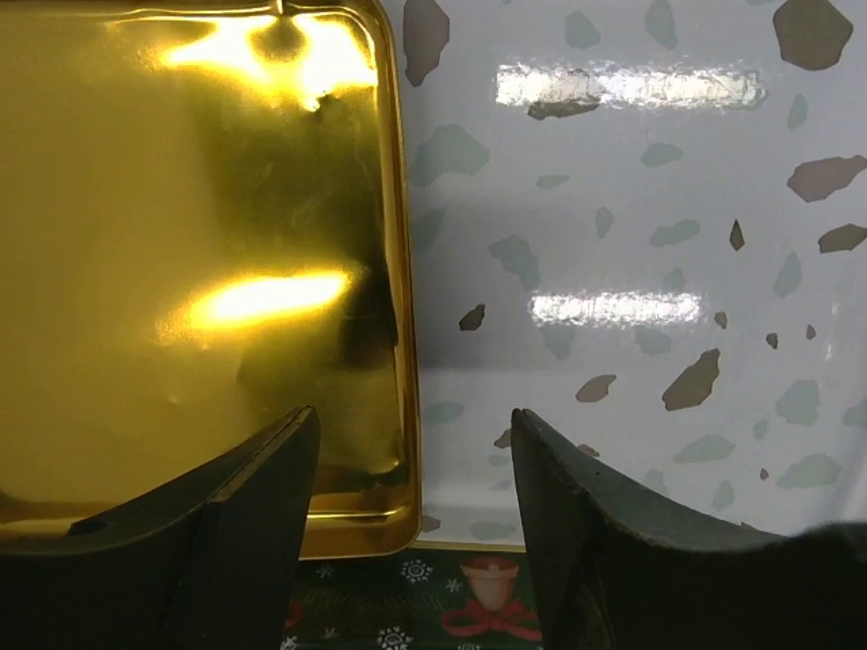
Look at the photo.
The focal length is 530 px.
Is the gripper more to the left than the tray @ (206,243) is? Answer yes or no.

no

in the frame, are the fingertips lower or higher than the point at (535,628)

The fingertips are higher in the frame.

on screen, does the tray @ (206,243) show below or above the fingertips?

The tray @ (206,243) appears above the fingertips in the image.

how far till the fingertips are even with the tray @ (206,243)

Something like 39 millimeters.

